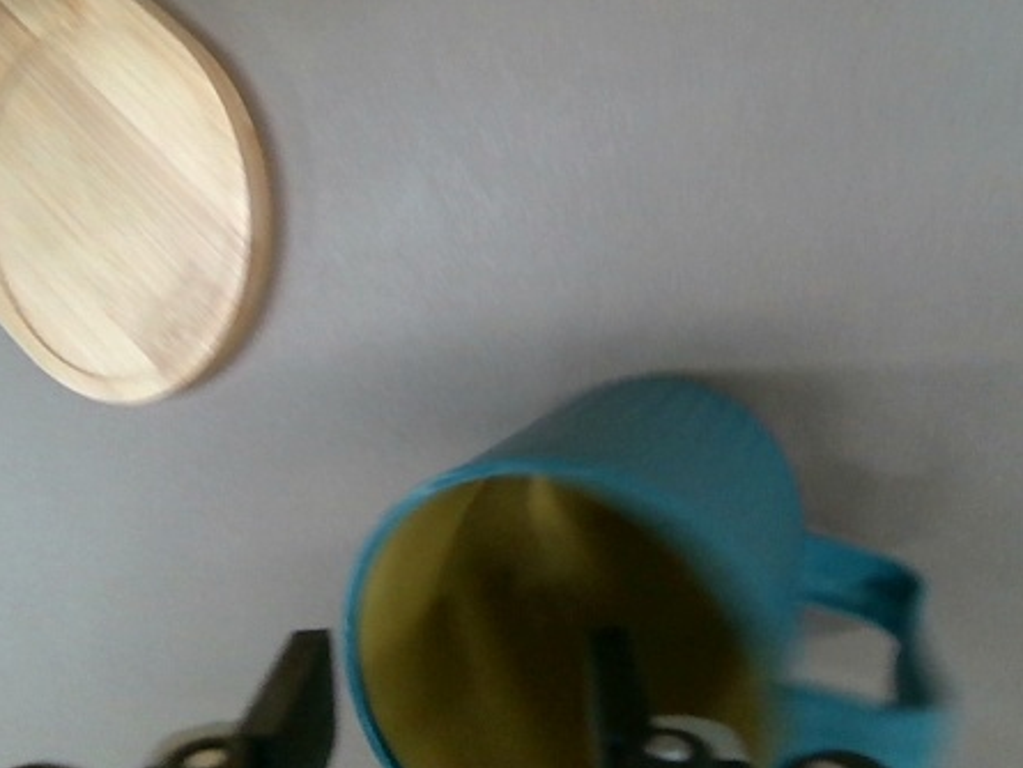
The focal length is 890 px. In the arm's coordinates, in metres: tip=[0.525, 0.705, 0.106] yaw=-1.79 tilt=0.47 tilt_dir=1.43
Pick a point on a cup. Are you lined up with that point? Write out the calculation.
Cup: pixel (534, 557)
Where the gripper would land: (616, 524)
Error right in the image ≈ -0.020 m
Error up in the image ≈ -0.008 m
Image right, in the arm's axes = (cos(yaw), sin(yaw)) = (cos(-1.79), sin(-1.79)) = (-0.217, -0.976)
Image up, in the arm's axes = (-sin(yaw), cos(yaw)) = (0.976, -0.217)
Move = error right × image right + error up × image up = -0.020 × (-0.217, -0.976) + (-0.008) × (0.976, -0.217) = (-0.003, 0.021) m
Target = tip + move = (0.525, 0.705) + (-0.003, 0.021) = (0.522, 0.726) m
Length of the move = √((-0.003)² + 0.021²) = 0.021 m
Lined up (within 0.02 m)? 0.021 ≥ 0.02, so no
